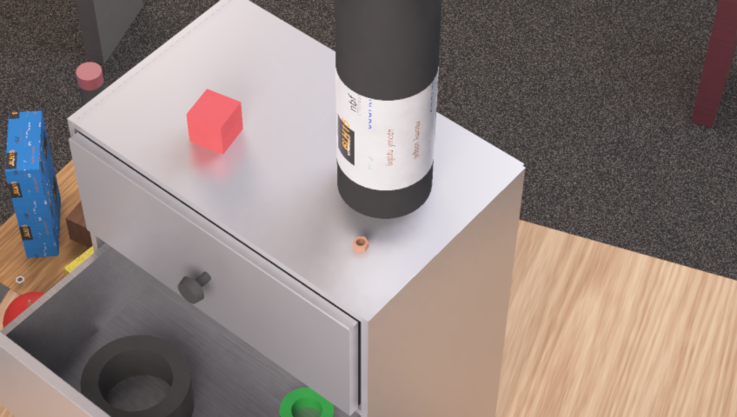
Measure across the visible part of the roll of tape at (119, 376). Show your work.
Actual span ≈ 11.1 cm
Endpoints: (82, 376), (190, 376)
Apparent span = 190 - 82 = 108 px
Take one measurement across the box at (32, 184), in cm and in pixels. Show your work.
Actual span ≈ 18.7 cm
Endpoints: (17, 112), (48, 255)
Apparent span = √((48 - 17)² + (255 - 112)²) = 146 px
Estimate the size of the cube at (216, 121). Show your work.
Actual span ≈ 5.4 cm
Endpoints: (188, 110), (240, 131)
Apparent span = √((240 - 188)² + (131 - 110)²) = 56 px
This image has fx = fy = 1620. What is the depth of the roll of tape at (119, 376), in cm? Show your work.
Distance from the camera = focal length × actual span / apparent span = 1620 × 11.1 / 108 = 166.5 cm
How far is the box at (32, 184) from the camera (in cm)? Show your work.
Distance from the camera = focal length × actual span / apparent span = 1620 × 18.7 / 146 = 207.5 cm
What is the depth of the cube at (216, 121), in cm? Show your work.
Distance from the camera = focal length × actual span / apparent span = 1620 × 5.4 / 56 = 156.2 cm
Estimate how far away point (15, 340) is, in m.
1.630
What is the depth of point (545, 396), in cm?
189.1
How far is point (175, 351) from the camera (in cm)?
167.5
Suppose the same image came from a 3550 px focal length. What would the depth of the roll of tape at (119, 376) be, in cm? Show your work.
Distance from the camera = focal length × actual span / apparent span = 3550 × 11.1 / 108 = 364.9 cm
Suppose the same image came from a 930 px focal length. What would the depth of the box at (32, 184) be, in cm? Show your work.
Distance from the camera = focal length × actual span / apparent span = 930 × 18.7 / 146 = 119.1 cm
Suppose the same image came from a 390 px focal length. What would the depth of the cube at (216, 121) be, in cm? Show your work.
Distance from the camera = focal length × actual span / apparent span = 390 × 5.4 / 56 = 37.6 cm
